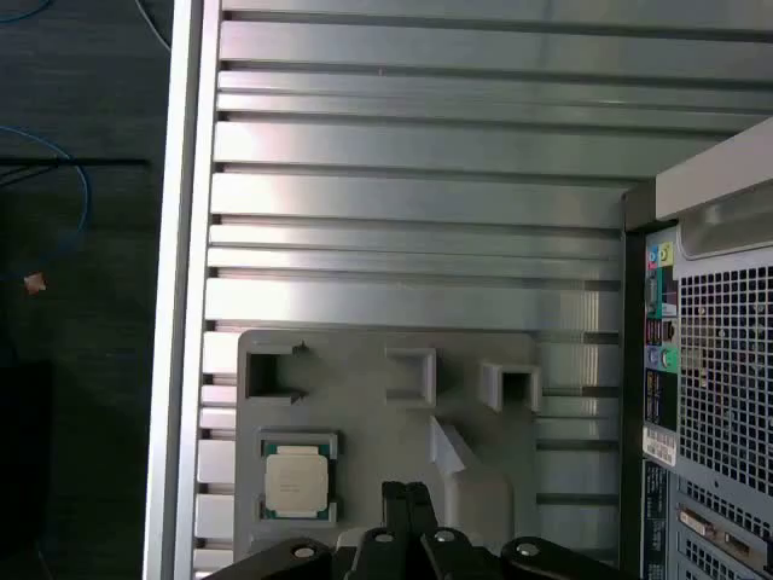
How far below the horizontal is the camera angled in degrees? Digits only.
86
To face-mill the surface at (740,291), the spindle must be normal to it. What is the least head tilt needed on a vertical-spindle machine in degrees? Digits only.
90
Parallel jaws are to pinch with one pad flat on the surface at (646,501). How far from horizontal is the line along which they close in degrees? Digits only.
88
